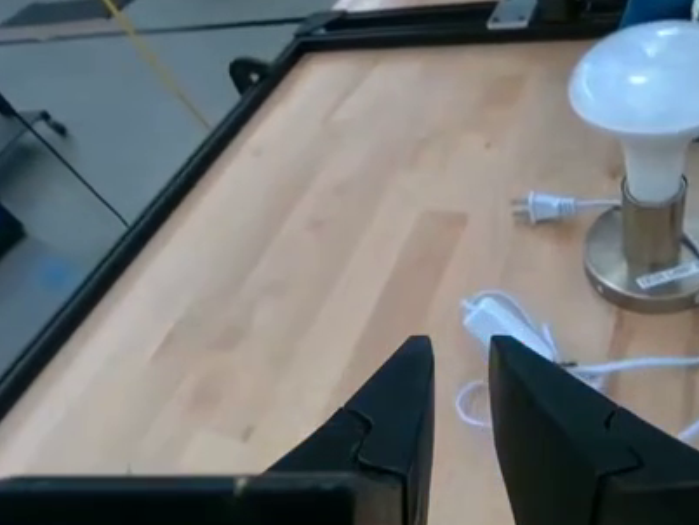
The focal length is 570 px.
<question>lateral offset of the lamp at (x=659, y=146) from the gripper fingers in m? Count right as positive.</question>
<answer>+0.128</answer>
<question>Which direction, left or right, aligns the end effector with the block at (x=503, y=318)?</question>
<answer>right</answer>
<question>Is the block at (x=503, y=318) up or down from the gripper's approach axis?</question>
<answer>down</answer>
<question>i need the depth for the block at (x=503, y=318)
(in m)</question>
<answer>0.367</answer>
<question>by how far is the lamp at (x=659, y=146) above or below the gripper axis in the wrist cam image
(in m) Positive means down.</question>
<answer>-0.007</answer>
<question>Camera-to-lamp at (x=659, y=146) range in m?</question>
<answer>0.305</answer>
